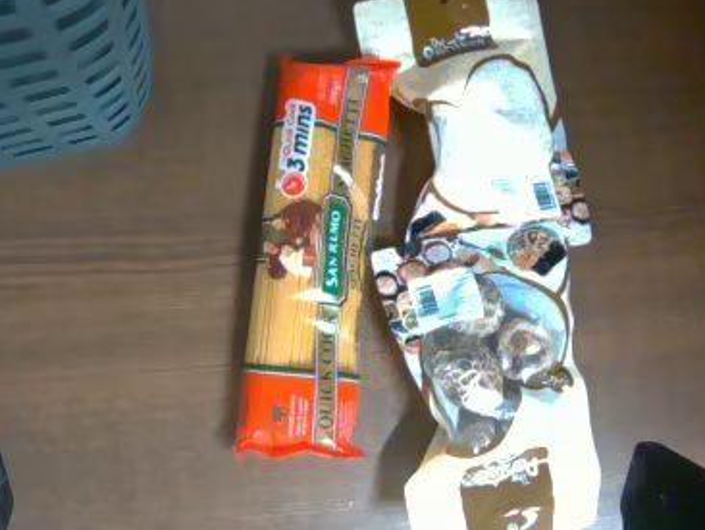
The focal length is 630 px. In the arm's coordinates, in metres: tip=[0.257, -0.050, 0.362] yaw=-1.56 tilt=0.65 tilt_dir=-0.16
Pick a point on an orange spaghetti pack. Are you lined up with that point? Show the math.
Orange spaghetti pack: pixel (322, 255)
Spot straight below the gripper: (256, 396)
Gap right in the picture ≈ 0.044 m
Gap up in the picture ≈ 0.099 m
Picture right, in the arm's axes = (cos(yaw), sin(yaw)) = (cos(-1.56), sin(-1.56)) = (0.011, -1.000)
Picture up, in the arm's axes = (-sin(yaw), cos(yaw)) = (1.000, 0.011)
Move = gap right * picture right + gap up * picture up = 0.044 * (0.011, -1.000) + 0.099 * (1.000, 0.011) = (0.099, -0.043) m
Target = tip + move = (0.257, -0.050) + (0.099, -0.043) = (0.356, -0.093) m
Distance to move = sqrt(0.099^2 + (-0.043)^2) = 0.108 m
Lined up (within 0.02 m)? 0.108 >= 0.02, so no
